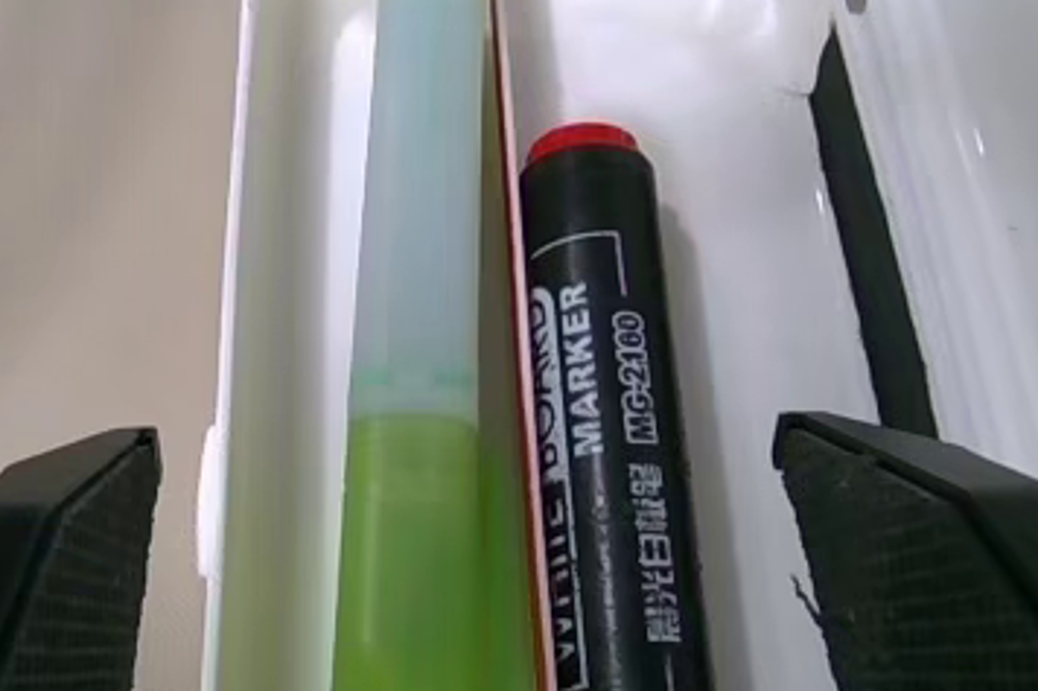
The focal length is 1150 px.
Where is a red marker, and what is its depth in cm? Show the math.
Position in the image: (622, 537)
Edge pixels: (552, 603), (700, 589)
Size in the image = √((700 − 552)² + (603 − 589)²) = 149 px
Actual size ≈ 1.6 cm
Depth = focal length × actual size ÷ size in the image = 1150 × 1.6 ÷ 149 = 12.3 cm
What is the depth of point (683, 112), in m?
0.17
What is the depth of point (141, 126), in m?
0.18
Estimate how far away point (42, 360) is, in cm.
16.1
